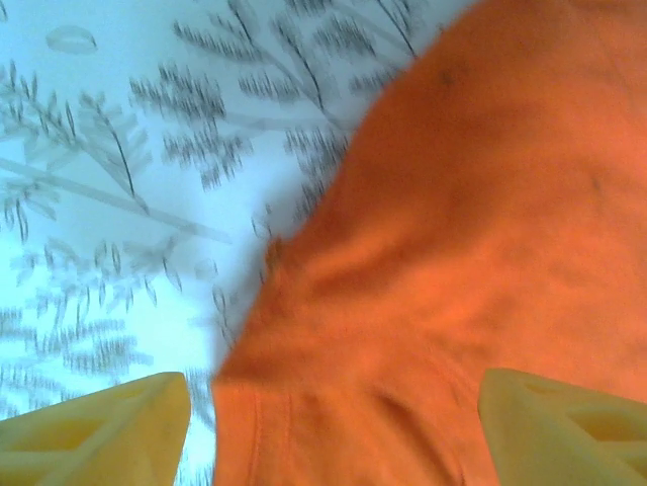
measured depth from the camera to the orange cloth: 12.2 cm.
